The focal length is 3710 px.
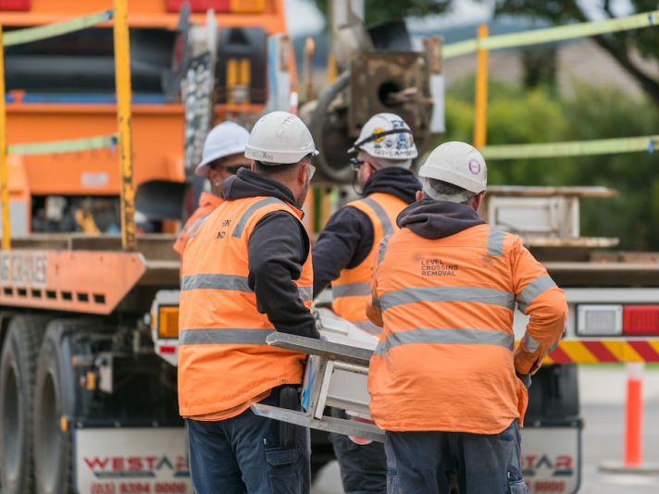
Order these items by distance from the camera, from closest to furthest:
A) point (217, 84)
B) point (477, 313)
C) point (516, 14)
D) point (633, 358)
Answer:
point (477, 313) < point (633, 358) < point (217, 84) < point (516, 14)

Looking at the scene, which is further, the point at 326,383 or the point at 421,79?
the point at 421,79

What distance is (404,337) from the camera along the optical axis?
11653 mm

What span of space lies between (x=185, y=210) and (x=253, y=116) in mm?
1213

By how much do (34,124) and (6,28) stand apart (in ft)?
2.83

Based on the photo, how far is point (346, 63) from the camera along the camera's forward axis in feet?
65.2

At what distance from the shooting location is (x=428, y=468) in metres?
11.6

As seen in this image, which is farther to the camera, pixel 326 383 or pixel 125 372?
pixel 125 372

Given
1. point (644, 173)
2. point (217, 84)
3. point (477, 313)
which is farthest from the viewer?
point (644, 173)

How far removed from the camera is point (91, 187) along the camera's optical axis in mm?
23974

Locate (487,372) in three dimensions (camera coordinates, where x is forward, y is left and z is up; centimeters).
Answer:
(1150, -49, -39)

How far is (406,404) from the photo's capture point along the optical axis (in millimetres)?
11550

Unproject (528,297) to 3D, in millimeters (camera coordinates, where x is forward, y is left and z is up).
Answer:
(11610, -622, -158)

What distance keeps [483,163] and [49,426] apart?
6.68m

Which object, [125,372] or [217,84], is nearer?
[125,372]

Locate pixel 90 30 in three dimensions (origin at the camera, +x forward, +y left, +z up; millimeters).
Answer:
(24590, 1584, 1431)

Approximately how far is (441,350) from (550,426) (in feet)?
22.0

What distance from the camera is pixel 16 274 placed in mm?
18487

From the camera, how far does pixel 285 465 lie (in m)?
12.0

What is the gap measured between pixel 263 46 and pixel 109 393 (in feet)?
22.8

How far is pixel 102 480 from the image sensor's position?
1732 centimetres

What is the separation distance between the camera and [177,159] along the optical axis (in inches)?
939

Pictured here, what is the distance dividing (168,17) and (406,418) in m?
13.5
